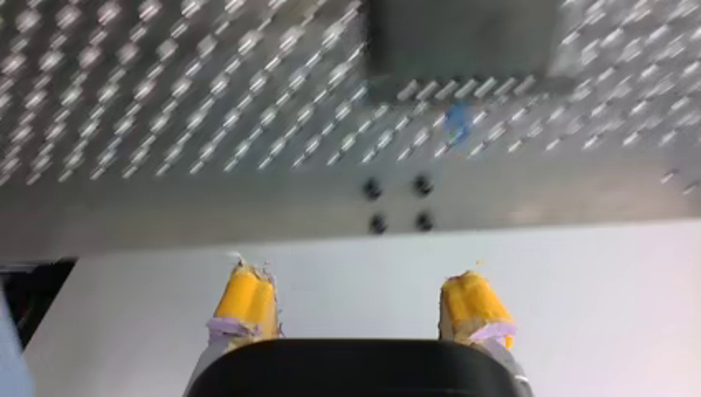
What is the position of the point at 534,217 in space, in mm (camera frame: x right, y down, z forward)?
(112, 3, 306)

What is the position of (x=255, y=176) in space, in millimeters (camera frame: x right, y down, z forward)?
(-57, -21, 291)

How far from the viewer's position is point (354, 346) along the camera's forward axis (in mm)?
88

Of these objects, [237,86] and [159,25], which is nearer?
[159,25]

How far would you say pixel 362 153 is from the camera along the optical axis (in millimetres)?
277

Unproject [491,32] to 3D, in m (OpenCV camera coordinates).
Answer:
(0.064, -0.083, 0.230)

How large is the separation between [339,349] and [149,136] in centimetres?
22.6

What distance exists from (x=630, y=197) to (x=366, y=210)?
155 millimetres

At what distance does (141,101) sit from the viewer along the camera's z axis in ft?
0.85

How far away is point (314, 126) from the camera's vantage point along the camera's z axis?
0.875 feet

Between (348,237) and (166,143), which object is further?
(348,237)

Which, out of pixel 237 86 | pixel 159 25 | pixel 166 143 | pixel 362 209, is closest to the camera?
pixel 159 25

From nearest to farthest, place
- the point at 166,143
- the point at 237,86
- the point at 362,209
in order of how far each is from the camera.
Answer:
the point at 237,86
the point at 166,143
the point at 362,209

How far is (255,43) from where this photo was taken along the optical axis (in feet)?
0.78

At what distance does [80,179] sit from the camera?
29.6 centimetres

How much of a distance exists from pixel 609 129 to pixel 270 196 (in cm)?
19.1

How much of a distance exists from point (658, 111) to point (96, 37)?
0.28 metres

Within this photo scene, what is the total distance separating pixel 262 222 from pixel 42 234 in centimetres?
14.7

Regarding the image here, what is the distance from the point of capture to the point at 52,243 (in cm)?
33.5

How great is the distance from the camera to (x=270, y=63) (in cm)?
24.3

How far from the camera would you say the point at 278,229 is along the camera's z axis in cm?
31.9

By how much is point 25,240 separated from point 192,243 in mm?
112

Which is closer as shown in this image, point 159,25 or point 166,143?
point 159,25
